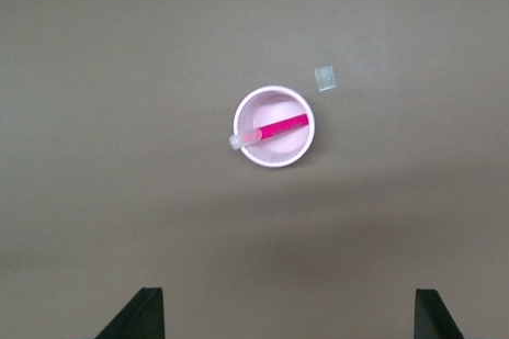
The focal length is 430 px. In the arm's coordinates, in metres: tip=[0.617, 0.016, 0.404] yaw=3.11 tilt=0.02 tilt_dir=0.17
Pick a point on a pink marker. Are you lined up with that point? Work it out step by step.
Pink marker: at (250, 137)
Where the gripper would land: (317, 155)
Offset right in the image ≈ -0.073 m
Offset up in the image ≈ 0.034 m
Image right, in the arm's axes = (cos(yaw), sin(yaw)) = (cos(3.11), sin(3.11)) = (-1.000, 0.032)
Image up, in the arm's axes = (-sin(yaw), cos(yaw)) = (-0.032, -1.000)
Move = offset right × image right + offset up × image up = -0.073 × (-1.000, 0.032) + 0.034 × (-0.032, -1.000) = (0.072, -0.036) m
Goal = tip + move = (0.617, 0.016) + (0.072, -0.036) = (0.689, -0.020) m
Length of the move = √(0.072² + (-0.036)²) = 0.080 m
Lined up (within 0.02 m)? 0.080 ≥ 0.02, so no
